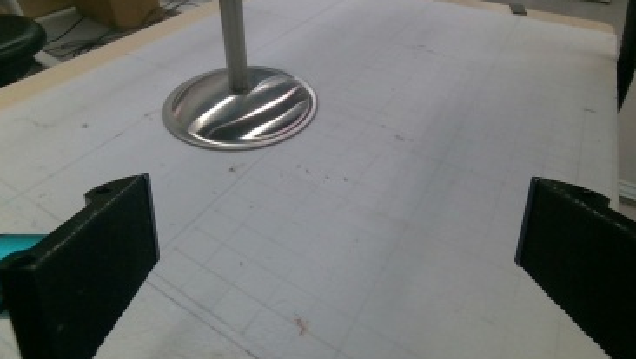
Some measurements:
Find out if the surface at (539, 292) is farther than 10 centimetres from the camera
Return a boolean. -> true
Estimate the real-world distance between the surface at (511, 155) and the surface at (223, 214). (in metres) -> 0.240 metres
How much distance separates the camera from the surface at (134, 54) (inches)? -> 17.3 inches
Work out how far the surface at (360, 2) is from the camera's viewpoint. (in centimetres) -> 58.6 centimetres
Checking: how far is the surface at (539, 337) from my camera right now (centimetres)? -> 20.9 centimetres
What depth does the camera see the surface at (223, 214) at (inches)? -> 10.3 inches
